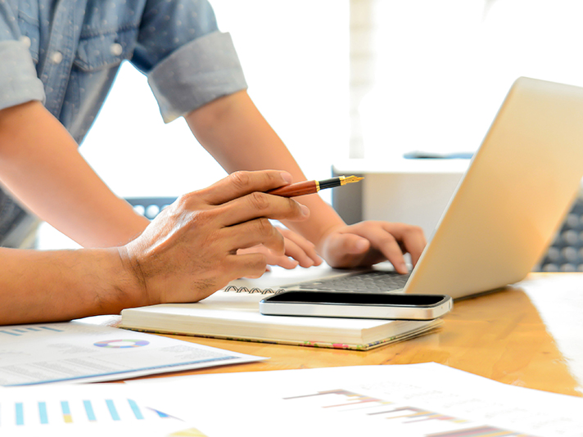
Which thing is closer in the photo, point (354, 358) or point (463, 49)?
point (354, 358)

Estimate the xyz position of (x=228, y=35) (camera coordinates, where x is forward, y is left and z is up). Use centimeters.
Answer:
(104, 12, 34)

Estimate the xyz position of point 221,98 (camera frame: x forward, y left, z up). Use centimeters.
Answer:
(103, 13, 22)

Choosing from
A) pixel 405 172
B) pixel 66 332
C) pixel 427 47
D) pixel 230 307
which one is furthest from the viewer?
pixel 427 47

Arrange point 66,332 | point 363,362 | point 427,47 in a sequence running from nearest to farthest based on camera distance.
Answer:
point 363,362, point 66,332, point 427,47

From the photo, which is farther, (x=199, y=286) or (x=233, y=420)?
(x=199, y=286)

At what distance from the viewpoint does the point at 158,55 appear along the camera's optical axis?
1.04m

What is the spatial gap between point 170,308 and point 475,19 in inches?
75.0

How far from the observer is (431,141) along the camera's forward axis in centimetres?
208

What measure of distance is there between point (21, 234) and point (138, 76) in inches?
58.7

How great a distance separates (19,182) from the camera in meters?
0.72

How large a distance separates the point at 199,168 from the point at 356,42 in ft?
2.63

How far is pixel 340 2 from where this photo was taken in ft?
7.28

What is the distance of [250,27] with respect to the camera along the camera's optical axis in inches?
90.2

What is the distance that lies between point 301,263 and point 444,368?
478 mm

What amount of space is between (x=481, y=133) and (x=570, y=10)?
0.50 m

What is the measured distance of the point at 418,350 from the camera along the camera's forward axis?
0.44 meters

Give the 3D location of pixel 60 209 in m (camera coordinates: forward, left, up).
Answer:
(0.73, 0.30, 0.01)

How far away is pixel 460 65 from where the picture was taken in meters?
2.07

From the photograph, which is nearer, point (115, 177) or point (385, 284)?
point (385, 284)

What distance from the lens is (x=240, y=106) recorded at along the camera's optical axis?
103cm

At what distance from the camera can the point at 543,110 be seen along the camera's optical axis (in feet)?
1.90

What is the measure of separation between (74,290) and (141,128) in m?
1.88
